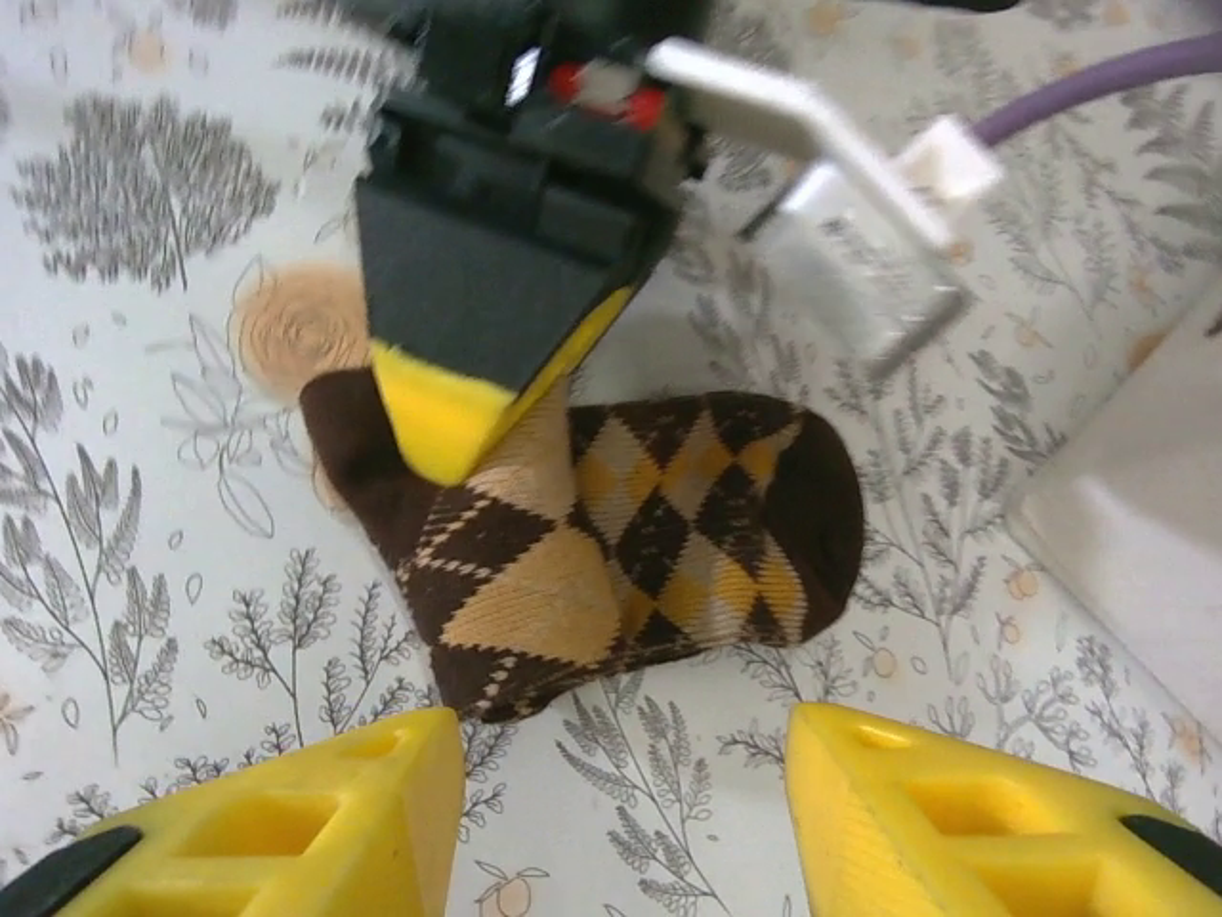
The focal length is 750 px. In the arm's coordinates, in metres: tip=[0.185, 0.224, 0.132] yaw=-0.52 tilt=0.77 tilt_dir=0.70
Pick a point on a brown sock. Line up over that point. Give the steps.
Brown sock: pixel (629, 547)
Going straight down, the gripper lands at: (510, 712)
Error right in the image ≈ 0.036 m
Error up in the image ≈ 0.042 m
Image right, in the arm's axes = (cos(yaw), sin(yaw)) = (cos(-0.52), sin(-0.52)) = (0.868, -0.497)
Image up, in the arm's axes = (-sin(yaw), cos(yaw)) = (0.497, 0.868)
Move = error right × image right + error up × image up = 0.036 × (0.868, -0.497) + 0.042 × (0.497, 0.868) = (0.052, 0.019) m
Target = tip + move = (0.185, 0.224) + (0.052, 0.019) = (0.237, 0.243) m
Length of the move = √(0.052² + 0.019²) = 0.055 m
Already lined up (within 0.02 m)? 0.055 ≥ 0.02, so no
